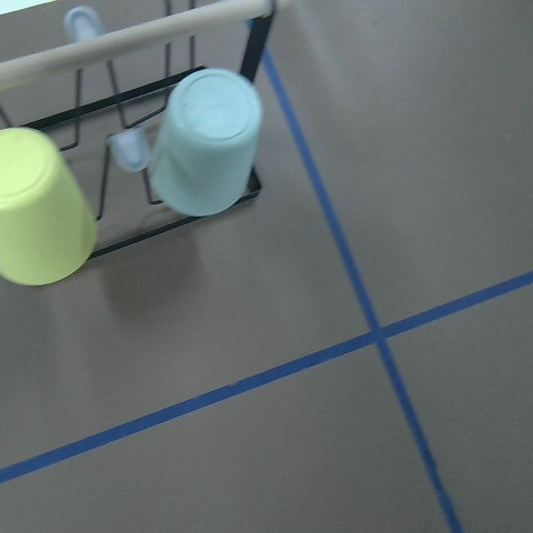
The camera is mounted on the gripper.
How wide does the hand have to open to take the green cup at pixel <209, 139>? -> 0.065 meters
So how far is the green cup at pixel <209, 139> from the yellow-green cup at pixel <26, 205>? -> 0.114 meters
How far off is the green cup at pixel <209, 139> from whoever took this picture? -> 0.308 meters
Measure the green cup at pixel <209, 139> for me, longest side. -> 0.105 meters
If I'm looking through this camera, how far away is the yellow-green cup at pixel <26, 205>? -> 0.294 meters
